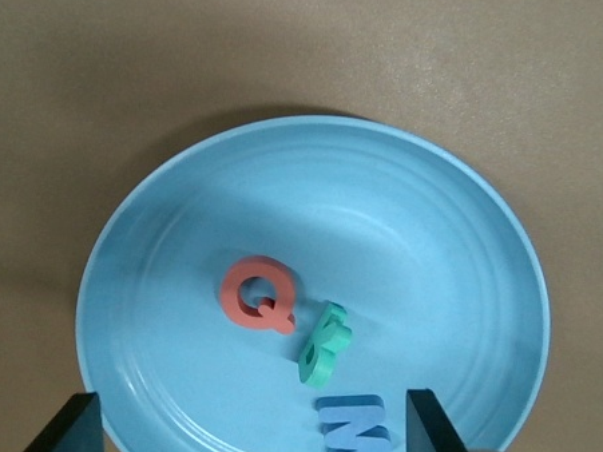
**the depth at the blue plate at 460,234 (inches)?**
I'd estimate 8.6 in.

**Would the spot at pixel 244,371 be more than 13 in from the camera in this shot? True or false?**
False

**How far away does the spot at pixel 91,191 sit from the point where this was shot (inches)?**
Its depth is about 8.7 in.

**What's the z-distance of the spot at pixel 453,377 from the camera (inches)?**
The spot at pixel 453,377 sits about 9.6 in away.

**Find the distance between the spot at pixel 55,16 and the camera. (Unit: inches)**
Approximately 7.8 in.

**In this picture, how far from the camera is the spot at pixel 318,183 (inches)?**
Somewhere near 8.4 in.

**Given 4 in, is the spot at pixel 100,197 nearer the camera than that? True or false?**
False

